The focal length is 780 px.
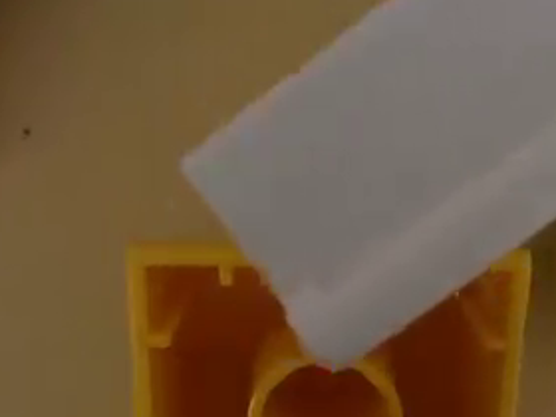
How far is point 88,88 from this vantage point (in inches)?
3.34

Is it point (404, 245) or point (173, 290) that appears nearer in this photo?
point (404, 245)

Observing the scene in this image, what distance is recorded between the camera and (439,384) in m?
0.075

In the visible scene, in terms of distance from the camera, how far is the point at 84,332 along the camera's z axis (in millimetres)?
89

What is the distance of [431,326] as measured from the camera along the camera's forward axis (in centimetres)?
7.4

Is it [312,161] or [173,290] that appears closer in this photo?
[312,161]

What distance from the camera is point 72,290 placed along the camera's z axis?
88mm

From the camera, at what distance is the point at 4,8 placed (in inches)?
3.28

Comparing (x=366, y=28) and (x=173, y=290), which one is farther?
(x=173, y=290)

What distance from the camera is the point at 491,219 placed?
4.6 centimetres

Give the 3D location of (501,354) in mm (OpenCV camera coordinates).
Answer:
(19, 12, 64)

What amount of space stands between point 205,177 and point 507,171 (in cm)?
1.8

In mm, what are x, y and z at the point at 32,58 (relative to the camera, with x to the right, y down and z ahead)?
(-25, -15, 84)

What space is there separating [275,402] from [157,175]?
0.029 metres

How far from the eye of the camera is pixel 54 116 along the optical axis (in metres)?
0.085

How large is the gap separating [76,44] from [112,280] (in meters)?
0.025
